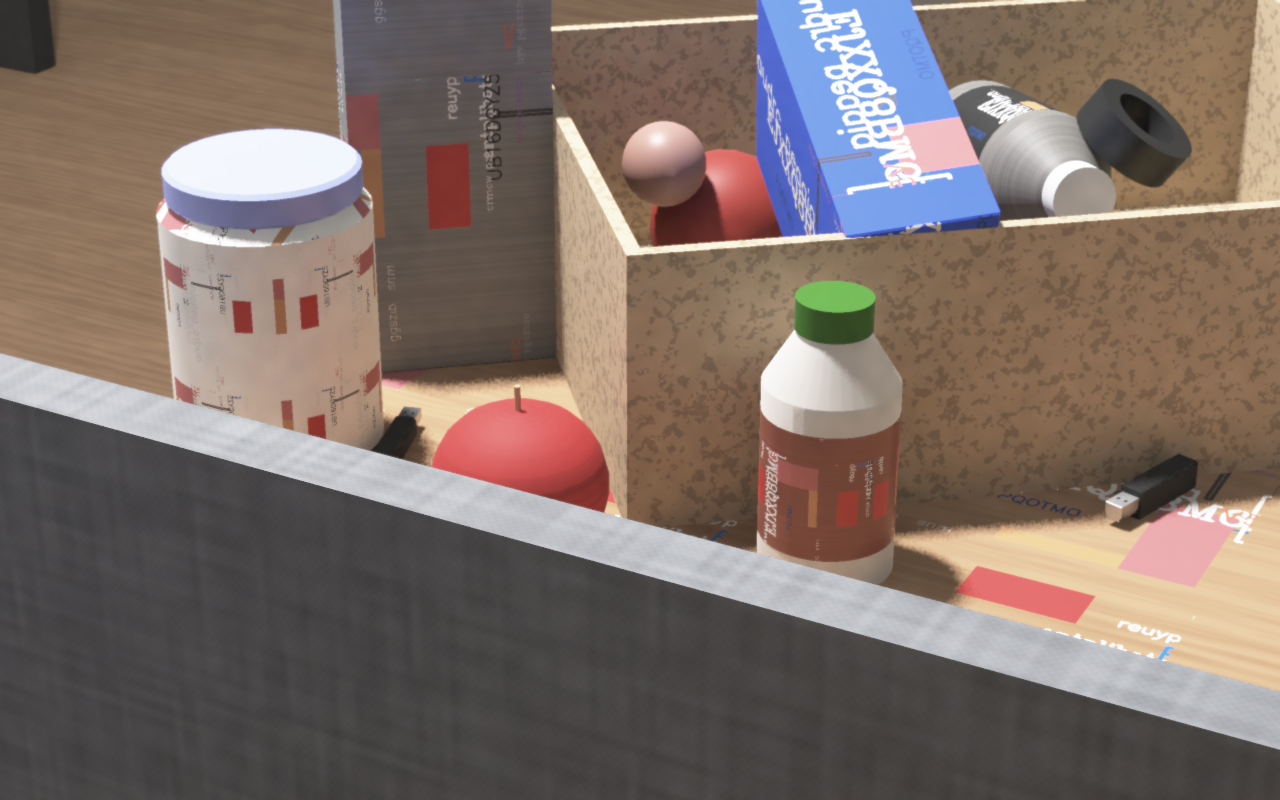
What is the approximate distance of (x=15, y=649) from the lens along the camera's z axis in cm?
61.7

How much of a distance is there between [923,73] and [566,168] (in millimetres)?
161

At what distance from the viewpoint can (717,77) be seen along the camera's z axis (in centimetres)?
119.5

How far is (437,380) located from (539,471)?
0.205m

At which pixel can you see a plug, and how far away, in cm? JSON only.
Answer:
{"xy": [400, 433], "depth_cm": 101.2}

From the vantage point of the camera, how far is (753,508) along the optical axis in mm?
964

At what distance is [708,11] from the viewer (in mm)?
4336

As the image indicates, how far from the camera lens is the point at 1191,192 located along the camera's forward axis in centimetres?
127.7

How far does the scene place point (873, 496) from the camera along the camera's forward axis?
897mm

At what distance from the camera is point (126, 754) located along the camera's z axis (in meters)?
0.612

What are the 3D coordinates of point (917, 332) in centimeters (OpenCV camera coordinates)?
(11.1, -2.7, 94.4)

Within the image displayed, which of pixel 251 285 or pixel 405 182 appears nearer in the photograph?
pixel 251 285

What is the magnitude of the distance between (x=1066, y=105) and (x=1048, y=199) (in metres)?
0.196

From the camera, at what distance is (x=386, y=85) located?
3.386ft

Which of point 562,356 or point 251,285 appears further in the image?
point 562,356

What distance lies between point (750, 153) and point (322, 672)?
692mm

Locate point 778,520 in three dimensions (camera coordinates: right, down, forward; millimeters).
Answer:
(53, 46, 906)
